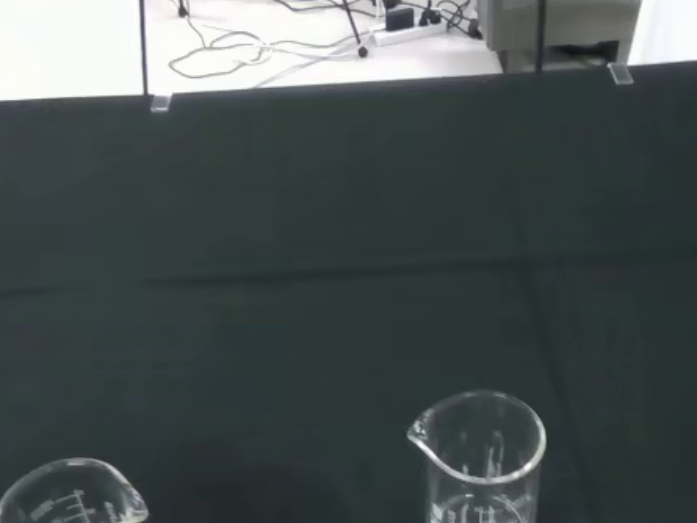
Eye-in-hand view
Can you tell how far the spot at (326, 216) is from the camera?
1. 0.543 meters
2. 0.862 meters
2
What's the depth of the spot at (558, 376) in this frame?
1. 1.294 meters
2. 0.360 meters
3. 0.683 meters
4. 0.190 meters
3
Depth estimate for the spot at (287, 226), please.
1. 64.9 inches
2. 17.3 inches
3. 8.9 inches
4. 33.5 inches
4
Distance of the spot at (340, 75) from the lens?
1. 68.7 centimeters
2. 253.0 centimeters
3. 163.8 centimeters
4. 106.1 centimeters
2
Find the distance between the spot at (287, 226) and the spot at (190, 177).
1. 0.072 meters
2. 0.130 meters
2
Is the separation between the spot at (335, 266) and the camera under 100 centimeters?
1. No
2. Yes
2
